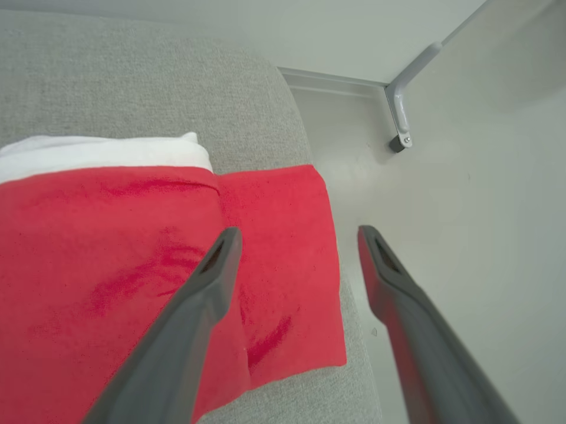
Is the distance from the camera to the surface at x=559, y=397 smaller than the distance from the camera to the surface at x=58, y=397? (yes/no)
no

Tell me the distance from the viewpoint to the surface at x=443, y=382. Use centimetres.
roughly 5.6 cm

how far is it the surface at x=58, y=397 to the garment @ x=87, y=265
Use centimetres.
roughly 6.4 cm

distance from the surface at x=532, y=344 to the surface at x=559, y=397, in centimetres?
roughly 18.9 cm

How far is the surface at x=384, y=154 from the surface at x=443, y=382, in centimetres?
roughly 83.3 cm

For the surface at x=423, y=183 and the garment @ x=87, y=265, which is farther from the camera?
the surface at x=423, y=183

What's the distance from my viewpoint to the surface at x=532, y=344, in centimetres?
roughly 87.0 cm

For the surface at x=384, y=154 and the surface at x=290, y=176, whose distance to the camera is larger?
the surface at x=384, y=154

